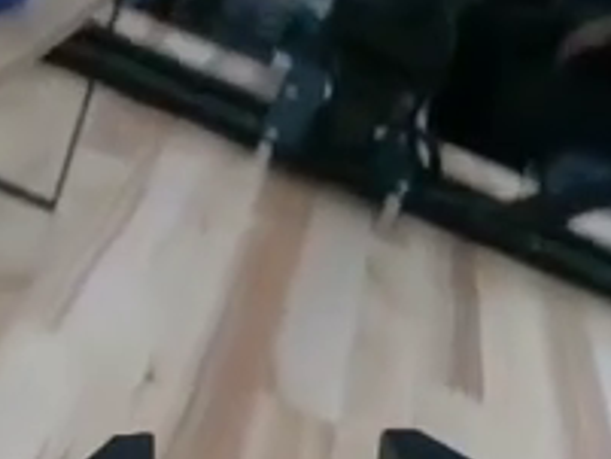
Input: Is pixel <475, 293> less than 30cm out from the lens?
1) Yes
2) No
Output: 2
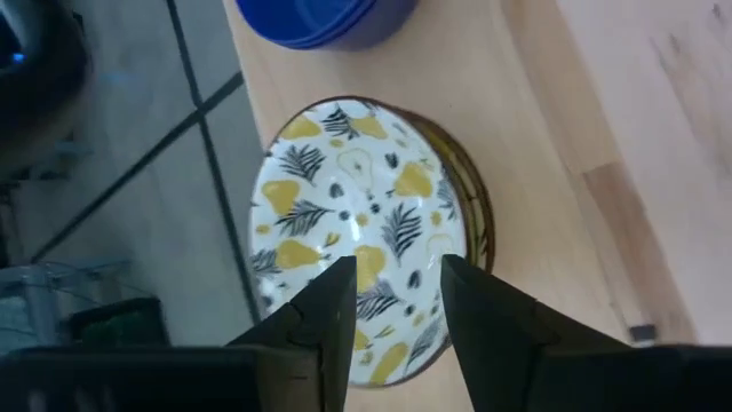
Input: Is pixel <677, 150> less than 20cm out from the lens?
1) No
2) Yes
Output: 1
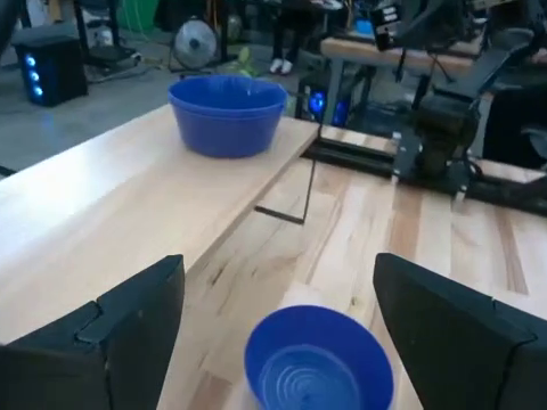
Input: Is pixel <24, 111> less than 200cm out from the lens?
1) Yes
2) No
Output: 2
